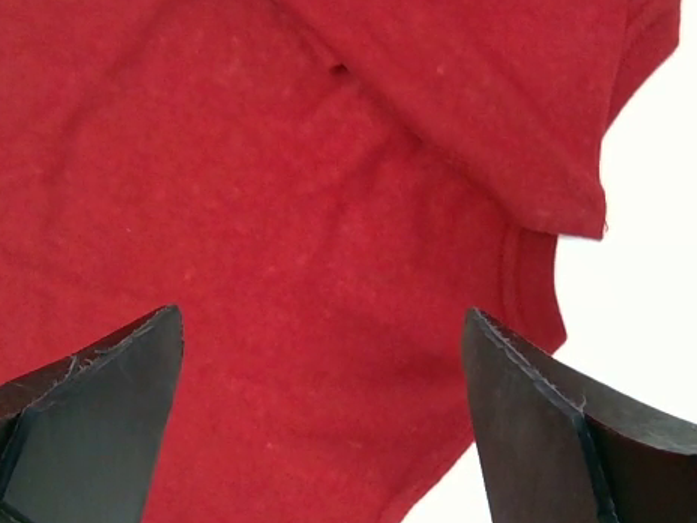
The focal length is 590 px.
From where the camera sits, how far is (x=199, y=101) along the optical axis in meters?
0.259

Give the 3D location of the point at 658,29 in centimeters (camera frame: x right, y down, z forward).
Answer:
(13.1, -9.8, 24.7)

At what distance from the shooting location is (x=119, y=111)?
26.1 centimetres

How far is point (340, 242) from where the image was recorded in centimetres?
26.4

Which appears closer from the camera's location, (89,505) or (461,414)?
(89,505)

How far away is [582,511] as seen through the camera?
75mm

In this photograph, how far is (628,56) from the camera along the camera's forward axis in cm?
25.0

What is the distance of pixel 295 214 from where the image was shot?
264 millimetres

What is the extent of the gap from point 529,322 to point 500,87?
0.337ft

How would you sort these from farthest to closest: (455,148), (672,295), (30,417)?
1. (672,295)
2. (455,148)
3. (30,417)

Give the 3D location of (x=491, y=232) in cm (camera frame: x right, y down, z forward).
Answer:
(6.3, -1.3, 26.3)

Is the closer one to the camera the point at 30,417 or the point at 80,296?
the point at 30,417

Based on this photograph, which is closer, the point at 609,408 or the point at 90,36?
the point at 609,408

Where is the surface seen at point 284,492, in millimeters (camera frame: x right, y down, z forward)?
(-30, 110, 283)

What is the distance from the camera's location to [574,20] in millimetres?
243

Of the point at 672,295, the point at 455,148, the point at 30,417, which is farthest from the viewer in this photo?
the point at 672,295

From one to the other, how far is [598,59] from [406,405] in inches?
6.76

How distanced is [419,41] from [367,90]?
0.099 feet

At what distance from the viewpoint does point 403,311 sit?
26.8 centimetres

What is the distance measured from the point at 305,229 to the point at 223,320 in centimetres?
5.7

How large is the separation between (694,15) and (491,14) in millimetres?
88

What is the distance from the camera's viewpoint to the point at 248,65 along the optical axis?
0.255 m

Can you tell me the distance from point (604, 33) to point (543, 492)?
0.215 meters
